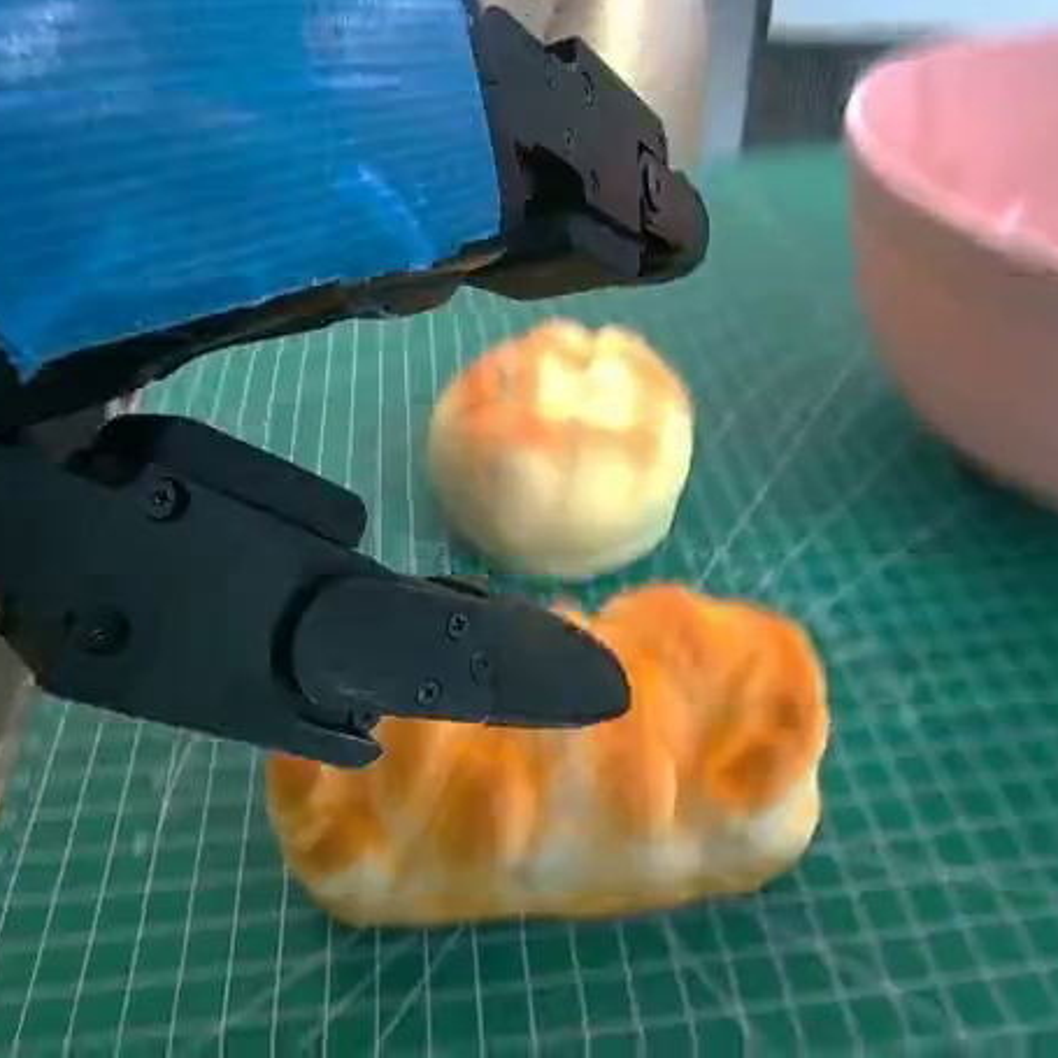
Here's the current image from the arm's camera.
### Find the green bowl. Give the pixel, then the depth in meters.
not found

